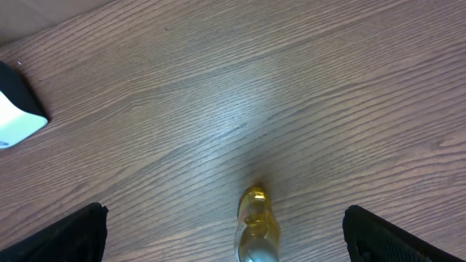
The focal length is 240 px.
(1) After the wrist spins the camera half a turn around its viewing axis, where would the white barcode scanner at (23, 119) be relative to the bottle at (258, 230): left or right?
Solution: Right
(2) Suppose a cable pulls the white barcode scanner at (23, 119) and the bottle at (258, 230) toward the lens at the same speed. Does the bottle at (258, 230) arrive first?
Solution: Yes
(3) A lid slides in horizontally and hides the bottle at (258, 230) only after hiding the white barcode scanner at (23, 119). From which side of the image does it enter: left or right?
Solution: Left
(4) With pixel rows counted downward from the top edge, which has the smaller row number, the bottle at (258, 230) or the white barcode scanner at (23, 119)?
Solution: The white barcode scanner
